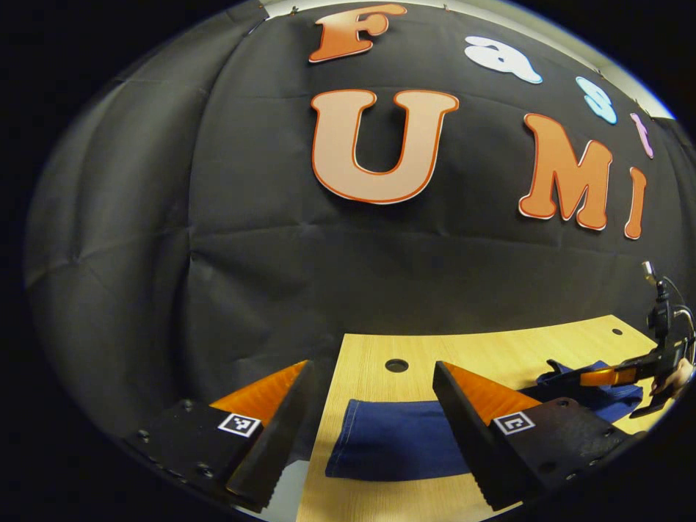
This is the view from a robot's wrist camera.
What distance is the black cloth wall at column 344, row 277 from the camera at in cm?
60.9
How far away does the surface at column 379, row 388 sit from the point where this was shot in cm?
44.7
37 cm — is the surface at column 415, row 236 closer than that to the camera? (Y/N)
N
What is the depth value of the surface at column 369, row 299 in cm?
62.5
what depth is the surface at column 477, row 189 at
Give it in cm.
44.3
